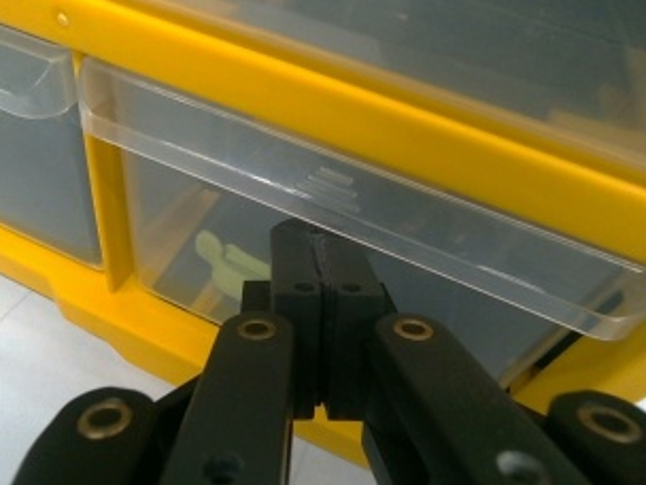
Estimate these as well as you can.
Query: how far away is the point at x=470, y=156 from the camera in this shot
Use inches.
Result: 3.0 in
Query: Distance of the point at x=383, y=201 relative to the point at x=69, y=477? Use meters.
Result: 0.065 m
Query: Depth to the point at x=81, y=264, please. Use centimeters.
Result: 14.9 cm
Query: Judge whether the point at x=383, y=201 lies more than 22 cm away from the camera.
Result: no
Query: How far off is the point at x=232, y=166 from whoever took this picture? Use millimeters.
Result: 95 mm
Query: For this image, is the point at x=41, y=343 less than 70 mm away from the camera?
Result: no
